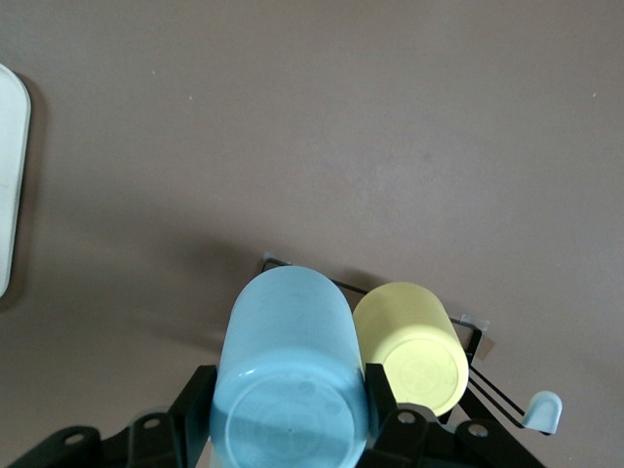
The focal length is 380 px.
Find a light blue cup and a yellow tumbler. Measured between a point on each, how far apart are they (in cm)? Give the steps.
Light blue cup: pixel (289, 402), depth: about 13.0 cm
Yellow tumbler: pixel (404, 327), depth: about 21.7 cm
Gap across the image: about 6.0 cm
Depth gap = 21.7 - 13.0 = 8.7 cm
Total distance = sqrt(gap across the image^2 + depth gap^2) = sqrt(6.0^2 + 8.7^2) = 10.6 cm
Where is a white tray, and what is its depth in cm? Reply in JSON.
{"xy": [12, 182], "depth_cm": 33.4}
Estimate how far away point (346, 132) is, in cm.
35.4
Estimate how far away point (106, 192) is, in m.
0.345
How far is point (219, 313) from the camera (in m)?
0.366
